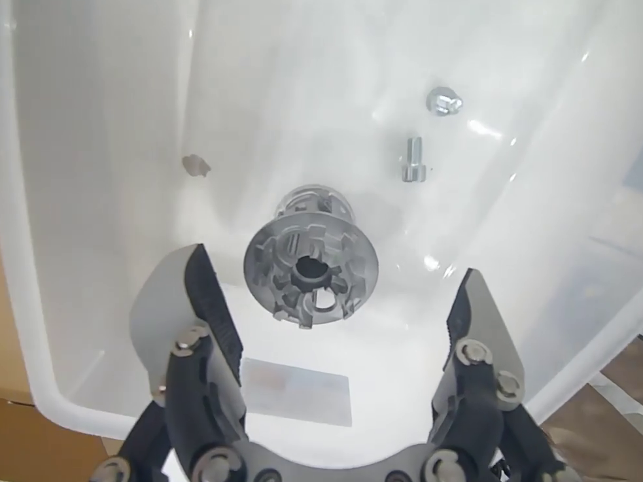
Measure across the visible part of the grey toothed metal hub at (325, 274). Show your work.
True span ≈ 5.1 cm
Edge pixels: (272, 220), (358, 307)
Apparent span = √((358 − 272)² + (307 − 220)²) = 122 px
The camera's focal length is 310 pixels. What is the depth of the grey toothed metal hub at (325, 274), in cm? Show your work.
Distance = focal length × true span ÷ apparent span = 310 × 5.1 ÷ 122 = 13.0 cm
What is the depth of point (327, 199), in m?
0.17
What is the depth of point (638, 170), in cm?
15.4
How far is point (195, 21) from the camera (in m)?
0.13
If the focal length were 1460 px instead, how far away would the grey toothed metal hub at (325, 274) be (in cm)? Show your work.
Distance = focal length × true span ÷ apparent span = 1460 × 5.1 ÷ 122 = 61.0 cm
